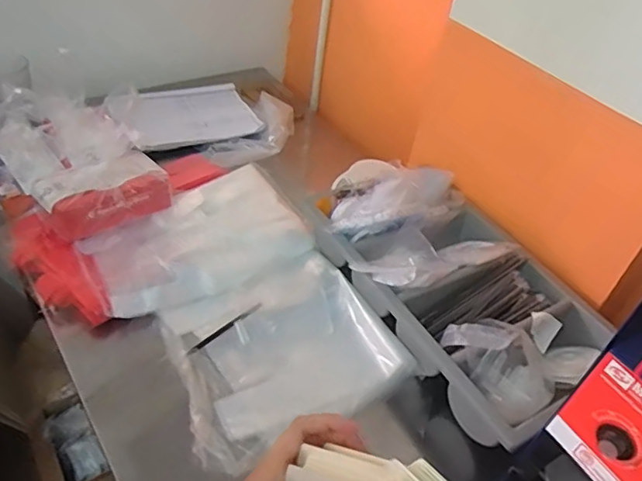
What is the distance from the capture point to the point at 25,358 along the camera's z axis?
1416mm

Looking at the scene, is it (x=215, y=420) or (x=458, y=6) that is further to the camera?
(x=458, y=6)

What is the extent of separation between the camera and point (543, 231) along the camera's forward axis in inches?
40.81

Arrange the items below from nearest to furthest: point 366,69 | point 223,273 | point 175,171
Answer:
point 223,273 < point 175,171 < point 366,69

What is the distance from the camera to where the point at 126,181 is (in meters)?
0.907

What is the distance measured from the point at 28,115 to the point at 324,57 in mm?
711

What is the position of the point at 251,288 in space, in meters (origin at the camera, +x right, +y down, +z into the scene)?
(-0.108, 0.075, 0.870)

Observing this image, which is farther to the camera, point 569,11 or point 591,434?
point 569,11

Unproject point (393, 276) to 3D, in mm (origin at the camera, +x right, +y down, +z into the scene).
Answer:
(104, 52, 807)

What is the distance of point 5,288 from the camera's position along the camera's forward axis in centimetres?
146.9

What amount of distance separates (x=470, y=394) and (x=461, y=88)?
1.796 feet

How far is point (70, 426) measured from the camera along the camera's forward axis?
114.5 cm

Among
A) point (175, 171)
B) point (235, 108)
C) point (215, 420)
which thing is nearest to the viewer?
point (215, 420)

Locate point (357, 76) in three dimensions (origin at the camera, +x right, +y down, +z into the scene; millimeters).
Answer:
(94, -429, 1469)

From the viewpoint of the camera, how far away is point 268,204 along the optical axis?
98.6 centimetres

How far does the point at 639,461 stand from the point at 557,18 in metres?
0.602

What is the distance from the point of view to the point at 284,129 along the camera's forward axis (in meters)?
1.171

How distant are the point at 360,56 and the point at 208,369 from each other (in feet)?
3.169

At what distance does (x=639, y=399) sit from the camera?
1.473ft

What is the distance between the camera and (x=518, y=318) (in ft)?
2.770

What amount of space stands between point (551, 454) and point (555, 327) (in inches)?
10.71

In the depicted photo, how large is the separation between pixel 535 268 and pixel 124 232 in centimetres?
66.0
